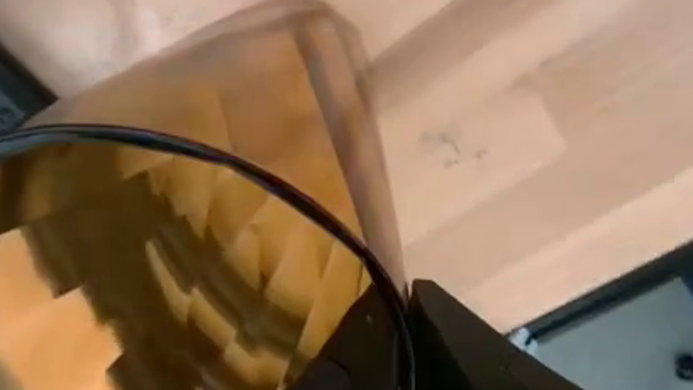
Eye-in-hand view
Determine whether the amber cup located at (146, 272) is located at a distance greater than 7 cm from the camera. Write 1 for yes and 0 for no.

1

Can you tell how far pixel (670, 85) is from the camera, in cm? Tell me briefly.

The depth of pixel (670, 85) is 26 cm.

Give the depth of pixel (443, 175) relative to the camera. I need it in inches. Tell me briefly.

The distance between the lens and pixel (443, 175) is 11 in.

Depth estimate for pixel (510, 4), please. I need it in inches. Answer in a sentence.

From the viewpoint of this photo, pixel (510, 4) is 9 in away.

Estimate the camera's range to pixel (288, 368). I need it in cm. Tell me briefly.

Pixel (288, 368) sits 14 cm from the camera.

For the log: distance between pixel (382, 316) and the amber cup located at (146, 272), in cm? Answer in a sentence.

The vector from pixel (382, 316) to the amber cup located at (146, 272) has a length of 9 cm.

